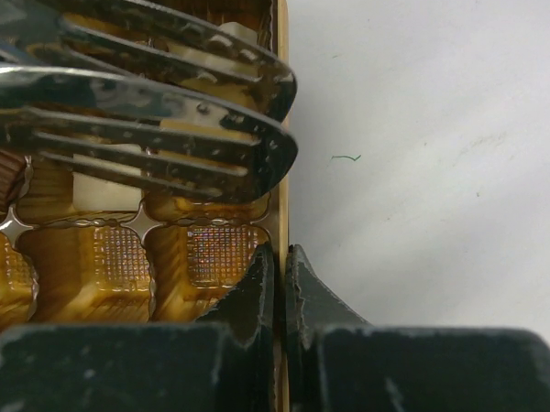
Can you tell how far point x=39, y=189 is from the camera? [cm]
It's about 16.8 cm away.
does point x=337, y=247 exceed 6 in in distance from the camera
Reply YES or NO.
YES
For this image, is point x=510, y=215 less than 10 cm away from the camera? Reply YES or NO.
NO
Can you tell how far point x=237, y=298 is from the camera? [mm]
I'd say 93 mm.
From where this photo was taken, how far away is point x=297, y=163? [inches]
Somewhere near 8.7 in.
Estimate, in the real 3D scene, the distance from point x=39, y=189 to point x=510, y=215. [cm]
Somewhere around 25.1 cm.
